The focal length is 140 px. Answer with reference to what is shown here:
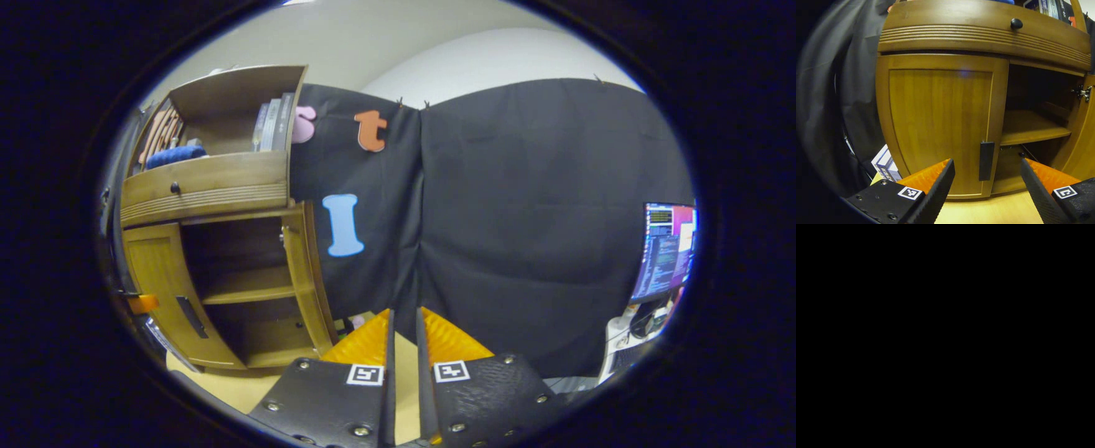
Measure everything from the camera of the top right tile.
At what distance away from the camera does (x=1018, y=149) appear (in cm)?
62.1

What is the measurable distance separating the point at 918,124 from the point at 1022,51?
261 mm

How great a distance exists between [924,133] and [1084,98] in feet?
1.374

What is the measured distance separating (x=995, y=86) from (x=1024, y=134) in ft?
0.621

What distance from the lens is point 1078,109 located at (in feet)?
0.771

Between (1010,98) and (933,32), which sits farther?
(1010,98)

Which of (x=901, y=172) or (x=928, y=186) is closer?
(x=928, y=186)

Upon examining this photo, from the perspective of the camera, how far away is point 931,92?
0.241 metres

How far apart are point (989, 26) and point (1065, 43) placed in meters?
0.186

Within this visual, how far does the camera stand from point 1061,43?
16.7cm

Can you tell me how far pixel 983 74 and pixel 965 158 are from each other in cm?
21.5

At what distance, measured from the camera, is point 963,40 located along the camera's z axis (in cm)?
19.8

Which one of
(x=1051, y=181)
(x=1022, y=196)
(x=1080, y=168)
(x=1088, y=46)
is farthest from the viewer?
(x=1022, y=196)

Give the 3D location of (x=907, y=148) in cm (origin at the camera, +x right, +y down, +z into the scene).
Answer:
(-9.4, 9.5, 29.3)

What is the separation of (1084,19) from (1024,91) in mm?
447

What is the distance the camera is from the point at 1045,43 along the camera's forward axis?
176 mm

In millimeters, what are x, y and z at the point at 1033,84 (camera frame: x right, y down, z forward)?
(378, -133, 474)

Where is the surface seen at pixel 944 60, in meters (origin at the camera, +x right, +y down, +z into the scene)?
(-0.006, -0.100, 0.215)

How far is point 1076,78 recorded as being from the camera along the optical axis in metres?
0.230

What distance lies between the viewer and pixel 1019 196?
1.329 ft

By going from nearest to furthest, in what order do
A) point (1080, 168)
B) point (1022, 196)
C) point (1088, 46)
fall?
1. point (1088, 46)
2. point (1080, 168)
3. point (1022, 196)

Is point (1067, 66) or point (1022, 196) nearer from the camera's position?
point (1067, 66)

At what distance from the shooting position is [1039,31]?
16.7 cm
